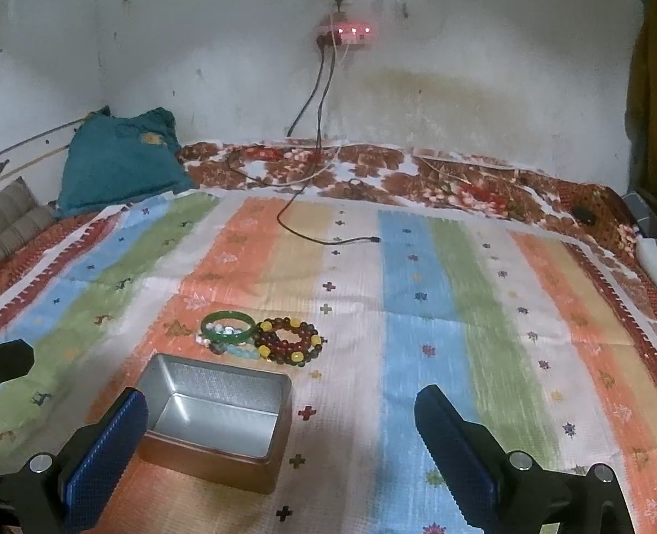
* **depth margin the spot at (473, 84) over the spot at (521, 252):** 23.2 cm
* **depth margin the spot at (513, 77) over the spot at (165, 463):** 61.2 cm
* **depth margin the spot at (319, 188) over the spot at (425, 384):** 51.2 cm
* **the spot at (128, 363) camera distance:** 34.5 cm
